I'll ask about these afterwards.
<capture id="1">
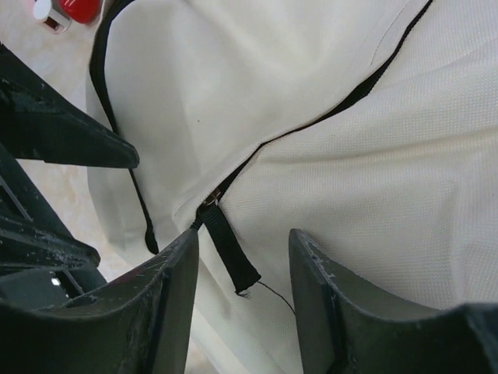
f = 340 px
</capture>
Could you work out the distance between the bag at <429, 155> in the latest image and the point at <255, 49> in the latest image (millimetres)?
around 165 mm
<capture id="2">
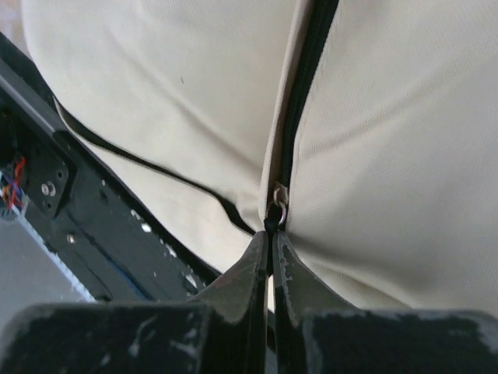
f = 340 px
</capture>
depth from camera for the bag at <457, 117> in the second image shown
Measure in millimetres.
around 125 mm
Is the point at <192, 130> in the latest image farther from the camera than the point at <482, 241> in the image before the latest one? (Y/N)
Y
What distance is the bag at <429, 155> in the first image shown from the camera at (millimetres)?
around 132 mm
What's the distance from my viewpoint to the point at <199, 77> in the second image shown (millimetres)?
around 171 mm
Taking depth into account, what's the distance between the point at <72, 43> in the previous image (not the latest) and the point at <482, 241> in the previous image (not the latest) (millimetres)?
around 425 mm
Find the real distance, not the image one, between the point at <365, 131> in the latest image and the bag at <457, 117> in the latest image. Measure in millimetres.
around 36 mm
